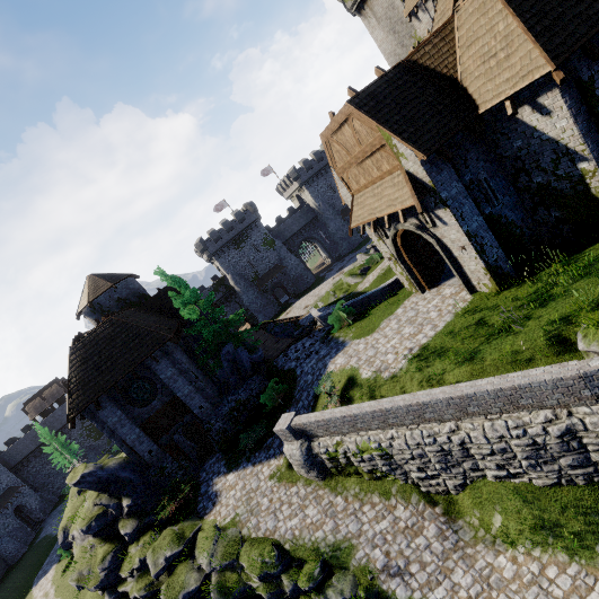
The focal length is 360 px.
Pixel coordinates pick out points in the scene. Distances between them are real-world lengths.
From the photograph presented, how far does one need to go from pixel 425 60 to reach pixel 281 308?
163ft

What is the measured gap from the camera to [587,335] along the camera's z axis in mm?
9230

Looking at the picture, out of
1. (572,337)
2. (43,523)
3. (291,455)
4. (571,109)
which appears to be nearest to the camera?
(572,337)

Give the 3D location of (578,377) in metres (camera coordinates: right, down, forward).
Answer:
(6.91, 1.95, 8.74)

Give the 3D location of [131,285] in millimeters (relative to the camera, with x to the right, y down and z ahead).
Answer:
(-15385, -1170, 33513)

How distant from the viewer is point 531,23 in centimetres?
1056

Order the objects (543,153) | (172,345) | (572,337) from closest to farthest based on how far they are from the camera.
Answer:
1. (572,337)
2. (543,153)
3. (172,345)

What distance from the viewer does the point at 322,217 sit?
65.3 metres

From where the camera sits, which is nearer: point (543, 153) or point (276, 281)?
point (543, 153)

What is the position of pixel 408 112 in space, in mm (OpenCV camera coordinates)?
(3937, -6697, 13045)

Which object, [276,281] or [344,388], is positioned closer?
[344,388]

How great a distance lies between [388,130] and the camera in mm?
12739

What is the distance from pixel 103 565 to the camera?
62.9 feet

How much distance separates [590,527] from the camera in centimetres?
939

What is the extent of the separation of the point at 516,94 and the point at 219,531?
21.0 meters

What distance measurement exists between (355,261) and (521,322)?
41906 mm

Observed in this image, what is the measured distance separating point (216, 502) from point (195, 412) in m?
5.47

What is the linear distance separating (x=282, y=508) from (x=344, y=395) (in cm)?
576

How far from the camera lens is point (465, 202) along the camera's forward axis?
13.0 metres

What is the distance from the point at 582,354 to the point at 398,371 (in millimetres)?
6105

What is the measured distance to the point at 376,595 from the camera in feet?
37.8

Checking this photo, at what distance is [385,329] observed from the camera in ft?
58.3

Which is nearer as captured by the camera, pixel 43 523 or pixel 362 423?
pixel 362 423
